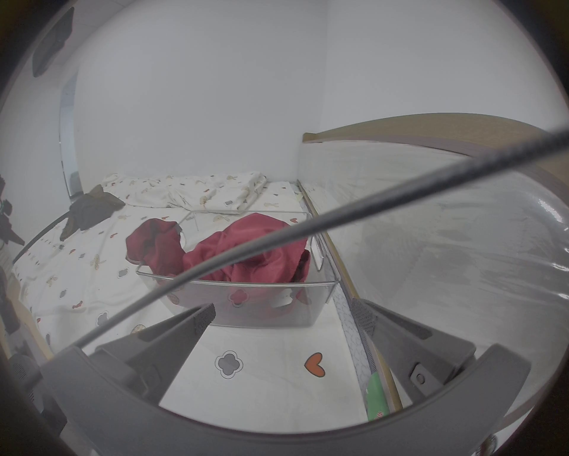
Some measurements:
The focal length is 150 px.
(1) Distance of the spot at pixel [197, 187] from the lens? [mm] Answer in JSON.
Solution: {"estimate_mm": 898}
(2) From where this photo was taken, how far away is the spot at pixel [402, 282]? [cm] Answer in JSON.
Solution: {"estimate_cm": 18.2}
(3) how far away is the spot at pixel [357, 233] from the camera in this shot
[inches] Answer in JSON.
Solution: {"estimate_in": 12.6}
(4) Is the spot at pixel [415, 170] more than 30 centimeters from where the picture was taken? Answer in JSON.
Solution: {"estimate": false}
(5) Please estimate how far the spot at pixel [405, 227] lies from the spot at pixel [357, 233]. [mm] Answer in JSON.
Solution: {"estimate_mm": 138}
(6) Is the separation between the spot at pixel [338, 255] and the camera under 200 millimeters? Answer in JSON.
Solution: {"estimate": false}
